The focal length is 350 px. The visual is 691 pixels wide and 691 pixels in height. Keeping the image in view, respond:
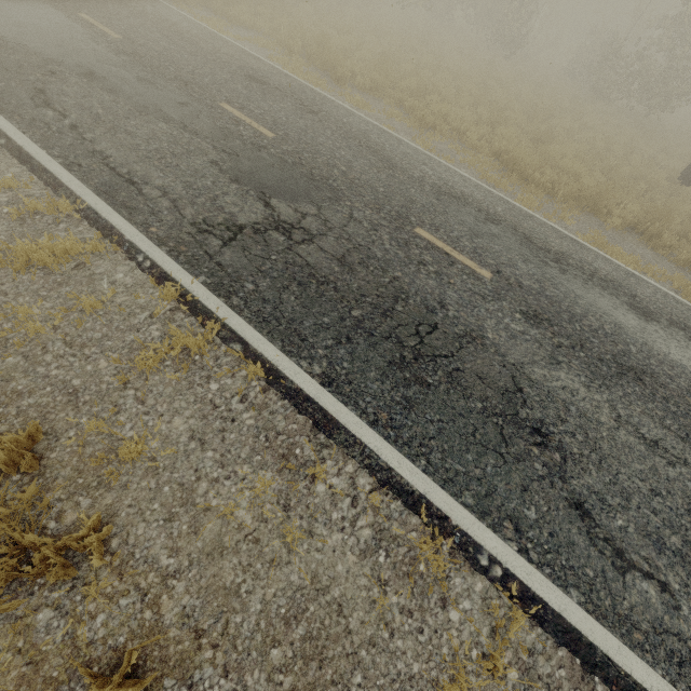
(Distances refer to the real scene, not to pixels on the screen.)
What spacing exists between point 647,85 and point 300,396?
26.6 metres

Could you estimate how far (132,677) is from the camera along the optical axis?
7.30 feet

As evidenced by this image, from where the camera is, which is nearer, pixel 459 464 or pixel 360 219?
pixel 459 464

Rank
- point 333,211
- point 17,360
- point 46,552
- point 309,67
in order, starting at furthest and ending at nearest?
point 309,67 > point 333,211 > point 17,360 > point 46,552

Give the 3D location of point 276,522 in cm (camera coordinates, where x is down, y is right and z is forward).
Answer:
(152, -59, 297)

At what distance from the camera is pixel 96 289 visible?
3961 mm

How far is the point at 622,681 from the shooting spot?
109 inches

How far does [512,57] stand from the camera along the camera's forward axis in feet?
74.3

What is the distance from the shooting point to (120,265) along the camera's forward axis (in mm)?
4211

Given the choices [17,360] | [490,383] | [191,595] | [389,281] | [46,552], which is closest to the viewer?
[46,552]

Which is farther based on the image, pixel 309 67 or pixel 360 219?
pixel 309 67

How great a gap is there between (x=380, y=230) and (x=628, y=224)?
7939 millimetres

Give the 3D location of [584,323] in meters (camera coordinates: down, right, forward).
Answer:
(-0.35, 3.79, 5.48)

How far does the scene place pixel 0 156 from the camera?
4891 mm

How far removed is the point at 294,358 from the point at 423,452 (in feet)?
5.56

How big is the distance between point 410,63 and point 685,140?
15.9 m

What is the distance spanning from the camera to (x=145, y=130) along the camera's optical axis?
19.3ft

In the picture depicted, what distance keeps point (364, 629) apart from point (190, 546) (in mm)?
1495

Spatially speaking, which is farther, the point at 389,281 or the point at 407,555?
the point at 389,281

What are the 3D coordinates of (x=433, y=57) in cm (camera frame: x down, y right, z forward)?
(-1265, 387, 1519)

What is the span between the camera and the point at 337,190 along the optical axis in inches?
242

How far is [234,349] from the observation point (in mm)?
3848

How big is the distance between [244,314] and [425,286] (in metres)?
2.62
